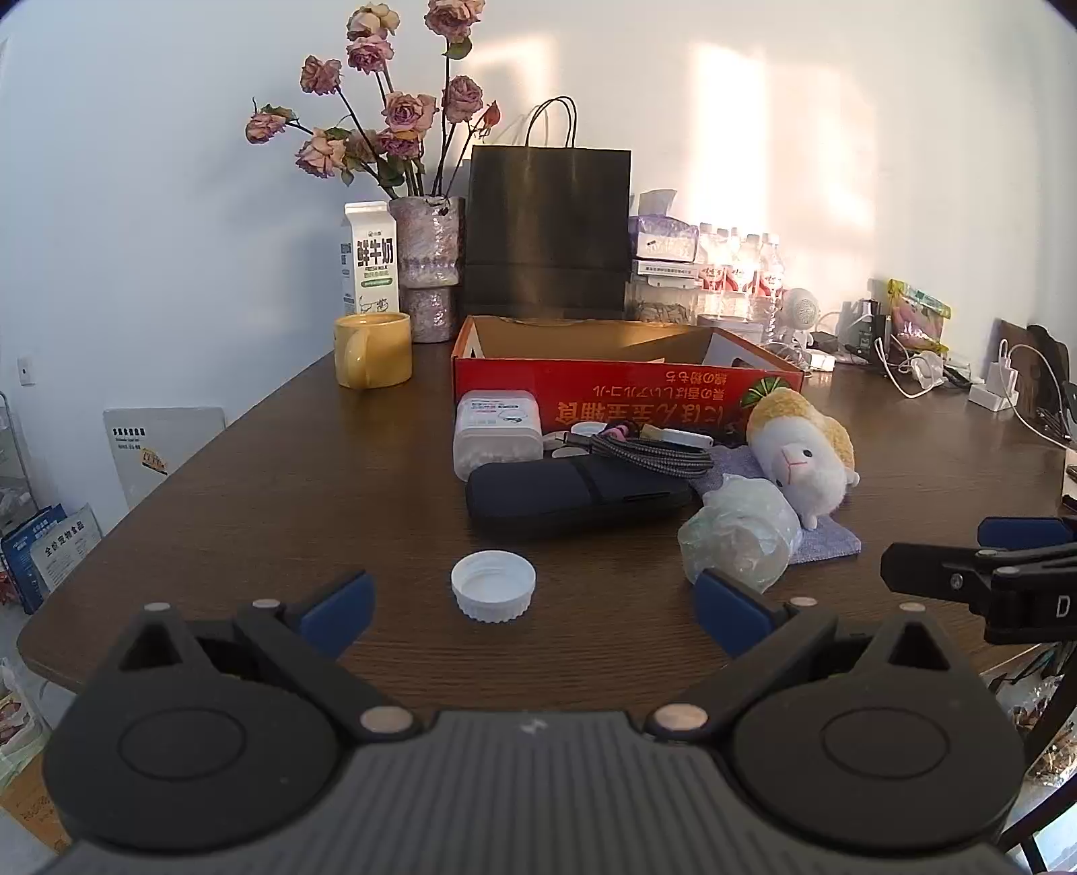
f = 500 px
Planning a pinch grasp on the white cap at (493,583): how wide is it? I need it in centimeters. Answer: Around 4.0 cm
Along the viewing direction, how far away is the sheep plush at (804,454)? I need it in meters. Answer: Around 0.286 m
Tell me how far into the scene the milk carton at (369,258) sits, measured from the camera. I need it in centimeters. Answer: Around 67.3 cm
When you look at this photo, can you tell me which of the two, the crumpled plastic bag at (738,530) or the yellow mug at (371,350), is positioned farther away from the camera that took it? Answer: The yellow mug
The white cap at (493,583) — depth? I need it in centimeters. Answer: Around 23.4 cm
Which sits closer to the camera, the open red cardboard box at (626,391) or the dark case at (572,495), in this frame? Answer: The dark case
